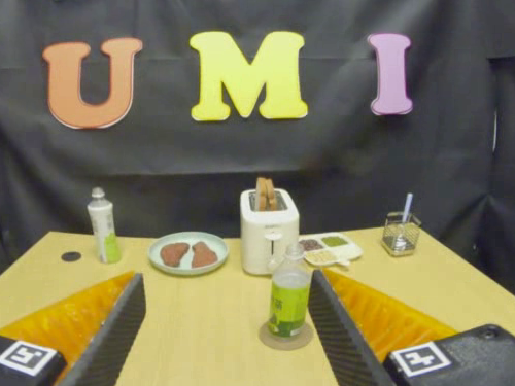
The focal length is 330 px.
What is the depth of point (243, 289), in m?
0.63
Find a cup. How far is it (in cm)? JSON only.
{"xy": [401, 235], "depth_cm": 72.6}
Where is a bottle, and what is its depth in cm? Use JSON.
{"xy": [289, 296], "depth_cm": 44.3}
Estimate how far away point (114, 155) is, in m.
0.92
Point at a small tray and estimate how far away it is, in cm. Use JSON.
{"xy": [331, 247], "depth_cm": 76.4}
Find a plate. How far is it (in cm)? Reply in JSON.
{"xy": [189, 253], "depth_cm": 76.5}
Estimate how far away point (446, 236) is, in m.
0.98
